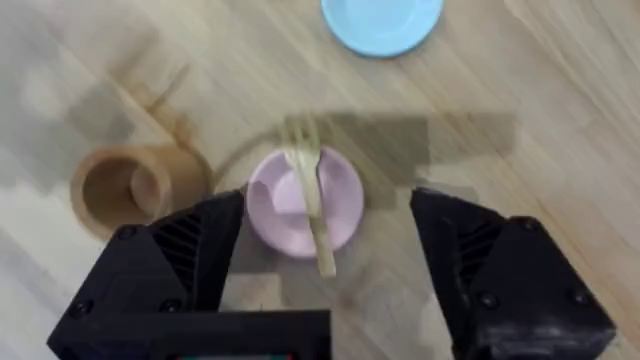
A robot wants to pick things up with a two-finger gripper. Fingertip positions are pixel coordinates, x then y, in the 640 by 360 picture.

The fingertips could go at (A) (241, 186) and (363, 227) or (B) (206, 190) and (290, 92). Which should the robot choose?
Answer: A

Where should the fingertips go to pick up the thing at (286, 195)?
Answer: [[248, 167], [367, 216]]

